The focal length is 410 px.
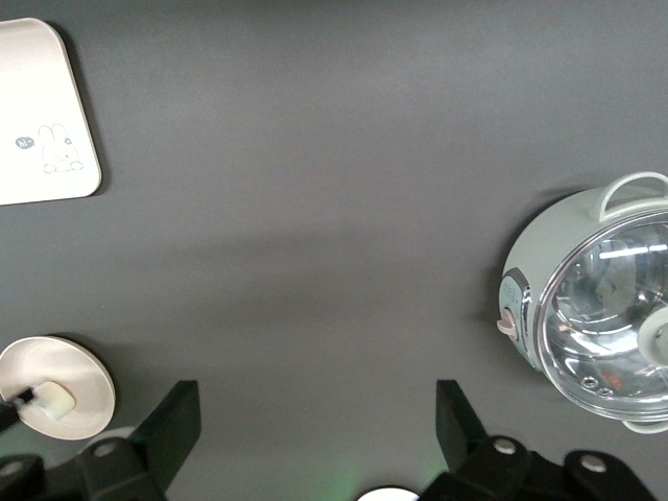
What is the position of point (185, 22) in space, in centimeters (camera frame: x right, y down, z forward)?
(-18.2, -27.6, 48.1)

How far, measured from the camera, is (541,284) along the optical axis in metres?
0.42

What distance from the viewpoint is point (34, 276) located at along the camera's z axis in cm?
61.6

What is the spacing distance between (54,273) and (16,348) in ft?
0.50

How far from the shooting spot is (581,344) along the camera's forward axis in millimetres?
497

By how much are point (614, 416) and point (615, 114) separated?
34.3 cm

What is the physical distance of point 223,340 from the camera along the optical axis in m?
0.62

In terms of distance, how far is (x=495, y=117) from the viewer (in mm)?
483

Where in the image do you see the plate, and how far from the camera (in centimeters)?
(90, 378), 65.7 centimeters

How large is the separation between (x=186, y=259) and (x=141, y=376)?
232mm

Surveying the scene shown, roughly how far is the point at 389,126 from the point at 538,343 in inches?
11.90

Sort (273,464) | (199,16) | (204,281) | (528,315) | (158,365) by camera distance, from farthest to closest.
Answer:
(273,464) > (158,365) > (204,281) > (199,16) > (528,315)

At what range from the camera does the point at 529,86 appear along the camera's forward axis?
469mm

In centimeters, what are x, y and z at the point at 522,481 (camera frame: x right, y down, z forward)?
(4.3, 5.3, 9.3)

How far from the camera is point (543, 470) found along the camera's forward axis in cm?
10.2

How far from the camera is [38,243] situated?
1.958ft

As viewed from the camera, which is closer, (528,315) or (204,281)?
(528,315)

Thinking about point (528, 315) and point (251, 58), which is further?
point (251, 58)
